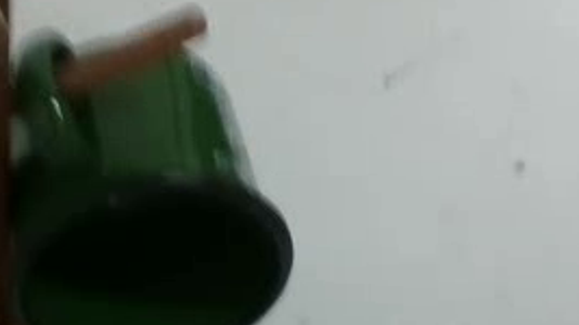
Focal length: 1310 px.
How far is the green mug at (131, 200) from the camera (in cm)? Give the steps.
Actual size ≈ 7.6 cm
Endpoints: (14, 200), (265, 200)
Size in the image = 265 − 14 = 251 px
Distance = focal length × actual size / size in the image = 1310 × 7.6 / 251 = 39.7 cm
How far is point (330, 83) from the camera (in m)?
0.587
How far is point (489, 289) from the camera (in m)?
0.528
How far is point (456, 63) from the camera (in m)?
0.601
